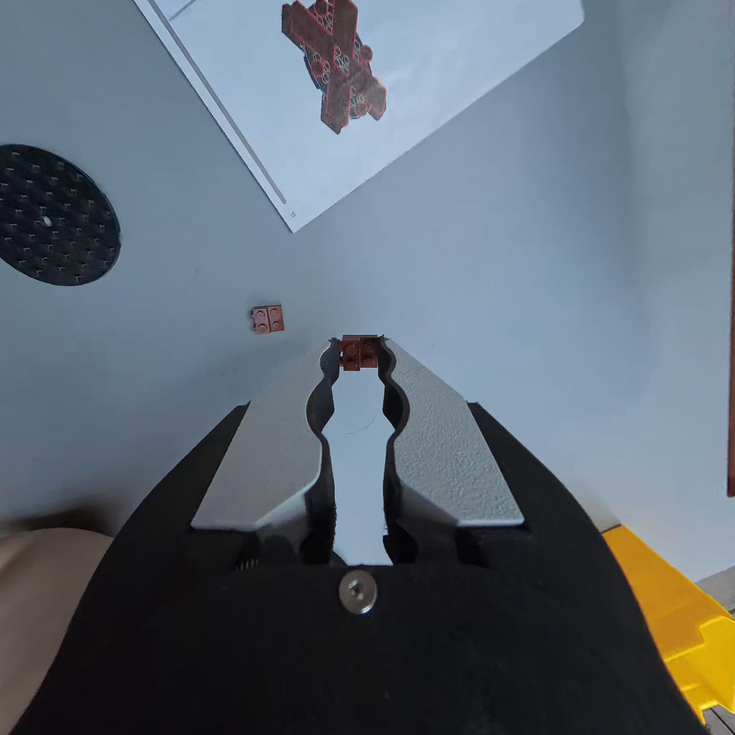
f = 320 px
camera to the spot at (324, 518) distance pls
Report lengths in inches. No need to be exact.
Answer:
3 in from the camera.
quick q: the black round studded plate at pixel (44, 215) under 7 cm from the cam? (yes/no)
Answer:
No
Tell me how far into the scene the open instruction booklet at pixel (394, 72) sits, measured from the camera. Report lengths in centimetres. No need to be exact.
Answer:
The camera is 16 cm from the open instruction booklet at pixel (394, 72).
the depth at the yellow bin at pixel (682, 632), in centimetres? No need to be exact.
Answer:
26 cm, roughly.
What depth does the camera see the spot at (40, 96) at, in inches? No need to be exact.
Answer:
Its depth is about 6 in.
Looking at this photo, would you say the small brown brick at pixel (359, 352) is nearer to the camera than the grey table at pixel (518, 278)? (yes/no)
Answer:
Yes
